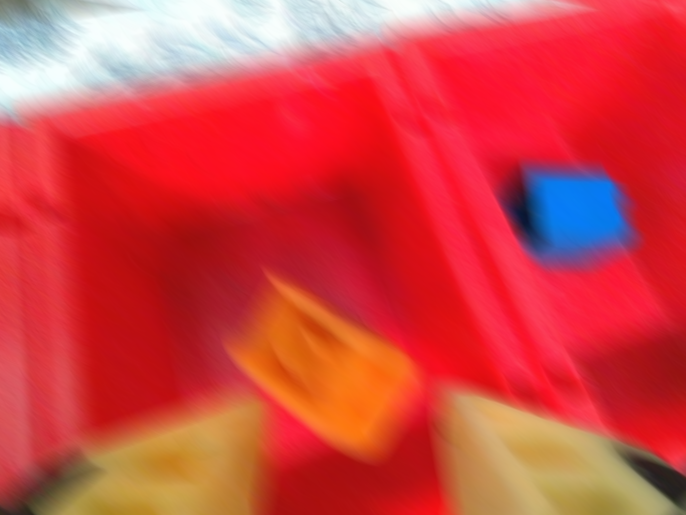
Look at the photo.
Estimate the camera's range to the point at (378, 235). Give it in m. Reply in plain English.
The camera depth at the point at (378, 235) is 0.188m.
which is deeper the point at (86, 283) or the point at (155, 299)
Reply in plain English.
Of the two, the point at (86, 283) and the point at (155, 299), the farther is the point at (155, 299).
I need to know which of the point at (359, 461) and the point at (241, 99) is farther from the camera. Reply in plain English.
Between the point at (359, 461) and the point at (241, 99), the object deeper in the scene is the point at (359, 461).
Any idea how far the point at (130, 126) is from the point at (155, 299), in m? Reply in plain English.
As the crow flies, the point at (130, 126) to the point at (155, 299) is 0.069m.
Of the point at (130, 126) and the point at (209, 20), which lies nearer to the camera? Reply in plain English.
Looking at the point at (130, 126) and the point at (209, 20), what sits nearer the lens is the point at (130, 126).
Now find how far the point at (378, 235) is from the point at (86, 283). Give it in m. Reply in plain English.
The point at (86, 283) and the point at (378, 235) sit about 0.115m from each other.
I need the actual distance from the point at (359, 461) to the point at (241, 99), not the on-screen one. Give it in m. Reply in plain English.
The real-world distance between the point at (359, 461) and the point at (241, 99) is approximately 0.143m.
